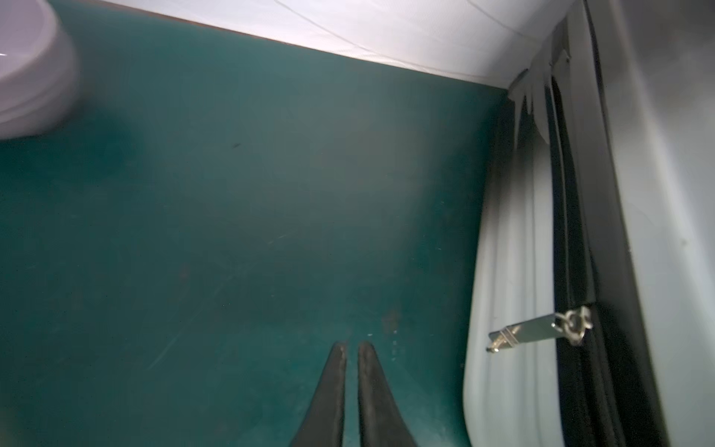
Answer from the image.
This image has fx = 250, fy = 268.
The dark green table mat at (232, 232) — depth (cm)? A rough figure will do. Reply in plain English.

The distance from the camera to the dark green table mat at (232, 232) comes out to 20 cm.

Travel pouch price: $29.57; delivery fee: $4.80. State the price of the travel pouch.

The travel pouch costs $29.57.

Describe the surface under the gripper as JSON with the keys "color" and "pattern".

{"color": "dark green", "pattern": "plain"}

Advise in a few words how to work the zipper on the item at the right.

Grip the metal pull tab and slide it along the track.

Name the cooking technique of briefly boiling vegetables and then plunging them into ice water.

Blanching

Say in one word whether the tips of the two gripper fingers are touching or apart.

Apart

